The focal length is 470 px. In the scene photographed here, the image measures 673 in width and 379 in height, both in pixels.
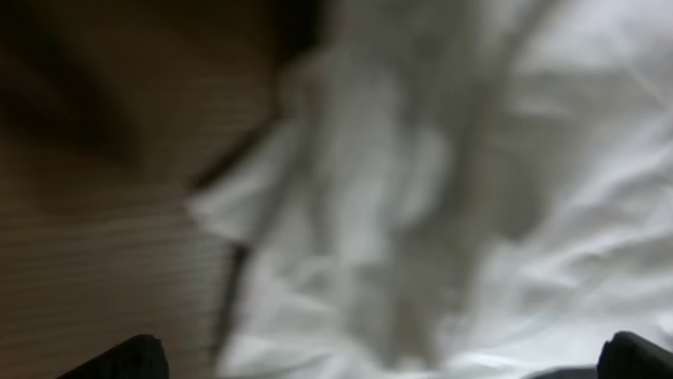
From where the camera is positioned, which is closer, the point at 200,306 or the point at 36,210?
the point at 36,210

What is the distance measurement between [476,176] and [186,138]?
79 mm

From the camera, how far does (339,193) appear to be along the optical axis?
0.115 meters

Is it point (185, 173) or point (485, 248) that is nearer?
point (485, 248)

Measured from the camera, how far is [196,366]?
16.0cm

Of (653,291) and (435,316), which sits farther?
(653,291)

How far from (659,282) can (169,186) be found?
0.177 metres

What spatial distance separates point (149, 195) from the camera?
136 millimetres

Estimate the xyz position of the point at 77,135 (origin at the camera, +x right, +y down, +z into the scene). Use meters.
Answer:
(-0.066, -0.014, 0.126)

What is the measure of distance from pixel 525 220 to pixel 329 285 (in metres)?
0.055

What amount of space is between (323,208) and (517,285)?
69 mm

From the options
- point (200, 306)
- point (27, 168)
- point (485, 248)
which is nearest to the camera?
point (485, 248)

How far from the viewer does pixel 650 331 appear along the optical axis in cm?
17.9

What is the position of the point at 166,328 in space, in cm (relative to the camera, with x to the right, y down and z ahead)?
(-5.3, 4.4, 15.2)

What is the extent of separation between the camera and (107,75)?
12.3 cm

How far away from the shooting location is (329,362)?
0.156m

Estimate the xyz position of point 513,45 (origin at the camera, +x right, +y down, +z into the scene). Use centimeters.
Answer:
(4.6, -3.7, 11.6)

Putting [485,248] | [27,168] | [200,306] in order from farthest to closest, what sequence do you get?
[200,306]
[27,168]
[485,248]

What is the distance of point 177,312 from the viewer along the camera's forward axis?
15.1 centimetres

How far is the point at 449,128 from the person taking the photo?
0.380 ft

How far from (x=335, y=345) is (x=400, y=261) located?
4.9cm

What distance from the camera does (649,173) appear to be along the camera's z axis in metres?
0.145

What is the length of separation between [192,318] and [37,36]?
0.089m
